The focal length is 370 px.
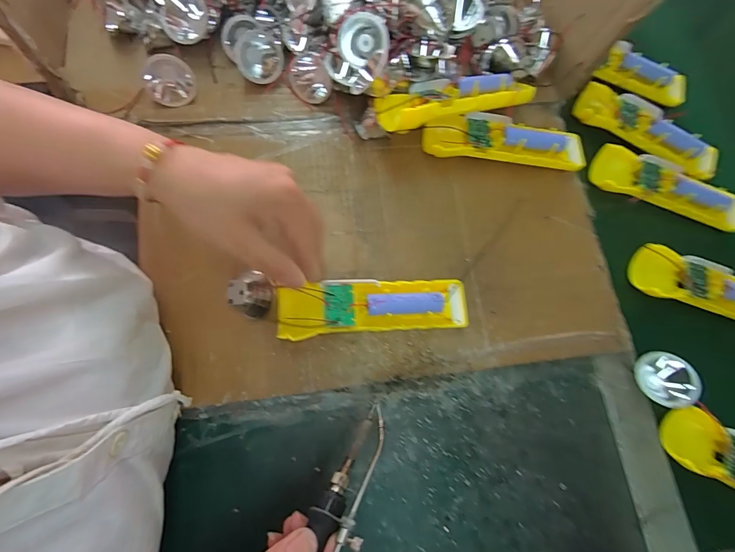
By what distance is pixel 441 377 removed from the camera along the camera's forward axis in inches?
12.65

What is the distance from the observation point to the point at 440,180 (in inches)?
14.75

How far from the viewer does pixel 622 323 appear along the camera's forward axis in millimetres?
335

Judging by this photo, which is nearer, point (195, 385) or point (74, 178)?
point (74, 178)

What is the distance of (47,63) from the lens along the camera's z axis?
0.29 meters

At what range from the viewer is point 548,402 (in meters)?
0.32

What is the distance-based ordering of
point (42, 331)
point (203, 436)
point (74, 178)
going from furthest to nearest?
1. point (203, 436)
2. point (74, 178)
3. point (42, 331)

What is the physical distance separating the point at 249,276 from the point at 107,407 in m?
0.13

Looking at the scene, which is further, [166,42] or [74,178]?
[166,42]

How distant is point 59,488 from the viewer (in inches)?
6.62

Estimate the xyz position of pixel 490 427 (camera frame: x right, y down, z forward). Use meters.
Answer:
(0.106, 0.130, 0.314)

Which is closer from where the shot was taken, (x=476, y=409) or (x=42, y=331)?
(x=42, y=331)

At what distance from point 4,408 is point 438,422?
0.28 m

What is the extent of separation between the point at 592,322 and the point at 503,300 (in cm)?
8.0

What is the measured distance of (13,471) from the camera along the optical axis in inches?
6.20

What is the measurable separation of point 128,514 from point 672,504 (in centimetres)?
39.1

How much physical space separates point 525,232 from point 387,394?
0.20 meters

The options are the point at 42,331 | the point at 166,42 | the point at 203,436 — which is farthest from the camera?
the point at 166,42

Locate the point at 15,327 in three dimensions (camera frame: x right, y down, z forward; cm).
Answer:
(-17.3, 2.5, 18.0)

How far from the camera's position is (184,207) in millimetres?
224

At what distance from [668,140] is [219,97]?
458 mm

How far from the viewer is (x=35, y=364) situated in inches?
7.03

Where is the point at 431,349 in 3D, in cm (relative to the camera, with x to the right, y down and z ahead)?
(5.6, 6.5, 32.5)
